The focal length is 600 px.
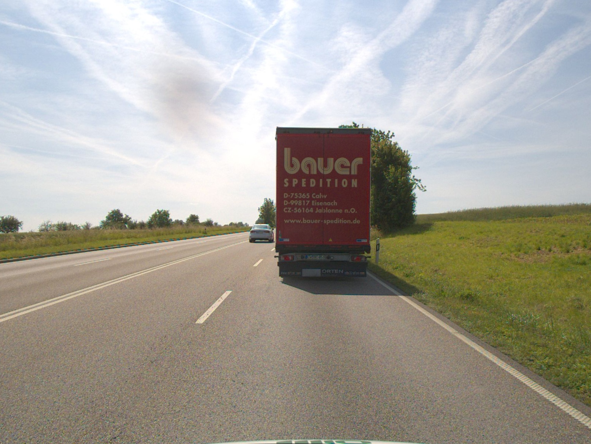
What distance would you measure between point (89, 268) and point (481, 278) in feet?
41.3

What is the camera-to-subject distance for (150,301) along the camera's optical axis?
11.5 m

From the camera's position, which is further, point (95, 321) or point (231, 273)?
point (231, 273)

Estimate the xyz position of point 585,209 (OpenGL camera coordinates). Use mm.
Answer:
(29205, 1224, -60221)

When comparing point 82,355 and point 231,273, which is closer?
point 82,355

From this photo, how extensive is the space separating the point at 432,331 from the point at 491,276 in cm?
997

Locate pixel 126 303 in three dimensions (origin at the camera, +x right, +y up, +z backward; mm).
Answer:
(-3161, -1453, -11151)

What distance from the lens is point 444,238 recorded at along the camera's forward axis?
1403 inches

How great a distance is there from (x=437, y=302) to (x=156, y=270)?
405 inches

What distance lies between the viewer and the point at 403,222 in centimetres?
4406

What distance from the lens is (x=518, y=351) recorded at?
7.30 m

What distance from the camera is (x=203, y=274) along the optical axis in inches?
694

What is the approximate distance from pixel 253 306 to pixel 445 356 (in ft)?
15.2

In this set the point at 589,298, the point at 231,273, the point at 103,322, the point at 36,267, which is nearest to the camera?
the point at 103,322

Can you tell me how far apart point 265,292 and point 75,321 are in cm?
491

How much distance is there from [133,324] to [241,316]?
1798 mm

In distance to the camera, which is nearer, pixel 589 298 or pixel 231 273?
pixel 589 298

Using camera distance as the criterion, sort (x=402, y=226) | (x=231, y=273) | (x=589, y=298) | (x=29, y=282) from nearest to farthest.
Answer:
(x=589, y=298)
(x=29, y=282)
(x=231, y=273)
(x=402, y=226)

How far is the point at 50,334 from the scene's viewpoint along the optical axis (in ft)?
26.6

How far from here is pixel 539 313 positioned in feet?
33.9

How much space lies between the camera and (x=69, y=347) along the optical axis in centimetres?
731

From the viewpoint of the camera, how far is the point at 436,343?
305 inches

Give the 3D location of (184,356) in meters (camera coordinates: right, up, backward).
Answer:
(-1.27, -1.47, -6.84)
